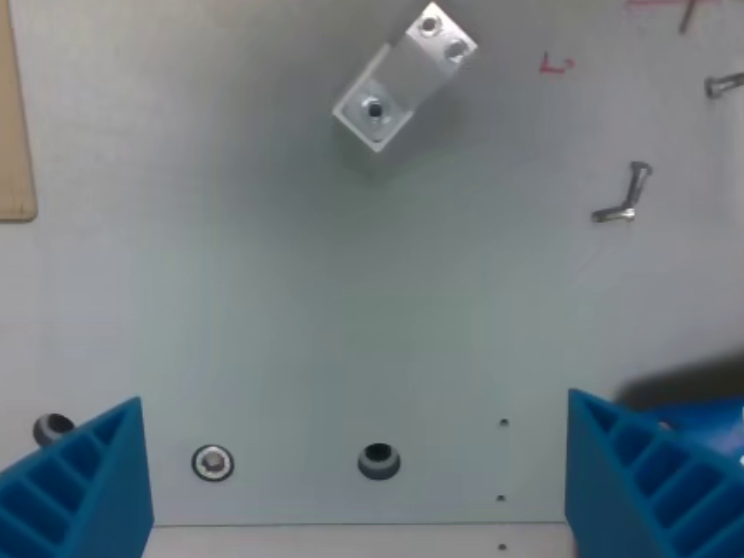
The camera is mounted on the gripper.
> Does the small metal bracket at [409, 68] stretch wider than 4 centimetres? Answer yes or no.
No
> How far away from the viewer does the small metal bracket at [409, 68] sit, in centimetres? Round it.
About 35 centimetres
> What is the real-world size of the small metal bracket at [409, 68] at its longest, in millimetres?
About 51 millimetres
